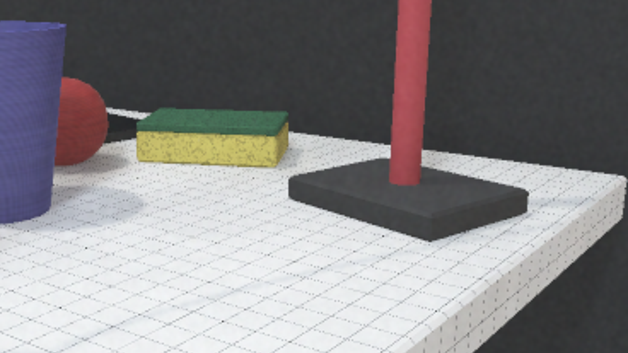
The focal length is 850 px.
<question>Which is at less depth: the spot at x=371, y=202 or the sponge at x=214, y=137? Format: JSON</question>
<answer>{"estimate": "spot at x=371, y=202"}</answer>
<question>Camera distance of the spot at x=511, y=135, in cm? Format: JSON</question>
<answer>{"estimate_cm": 64.2}</answer>
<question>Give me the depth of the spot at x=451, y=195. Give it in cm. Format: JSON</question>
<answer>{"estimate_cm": 46.5}</answer>
